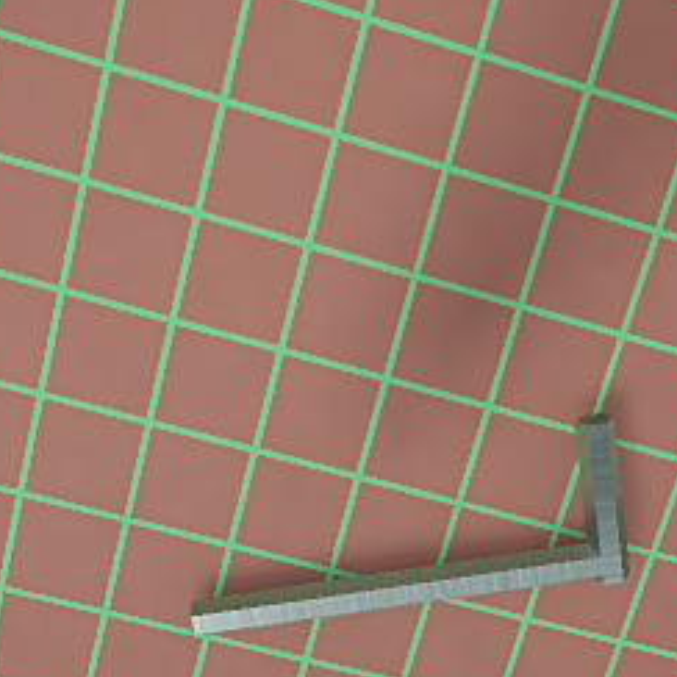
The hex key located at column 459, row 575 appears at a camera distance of 159 millimeters.
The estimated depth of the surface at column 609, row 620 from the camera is 165 millimeters.
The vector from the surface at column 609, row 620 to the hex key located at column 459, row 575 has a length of 26 millimeters.
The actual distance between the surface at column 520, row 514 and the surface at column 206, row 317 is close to 54 millimeters.
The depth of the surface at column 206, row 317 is 158 millimeters.
